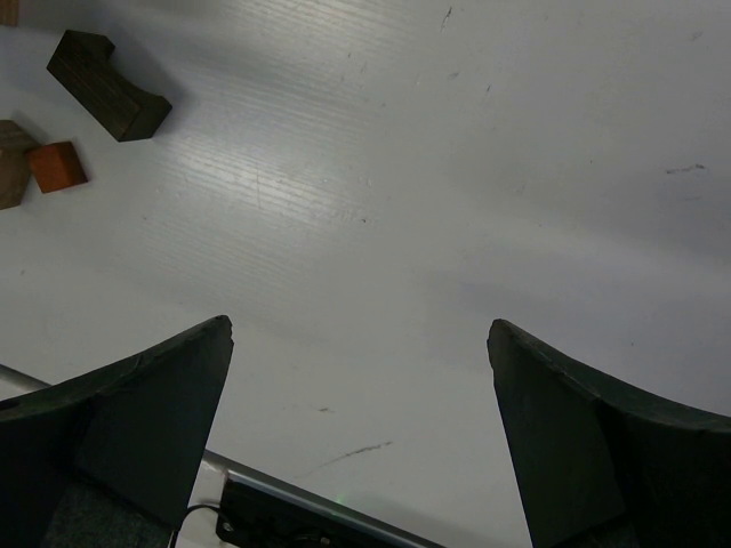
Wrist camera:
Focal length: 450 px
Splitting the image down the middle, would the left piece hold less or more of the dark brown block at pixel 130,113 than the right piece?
More.

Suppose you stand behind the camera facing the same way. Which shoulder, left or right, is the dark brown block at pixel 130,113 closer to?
Left.

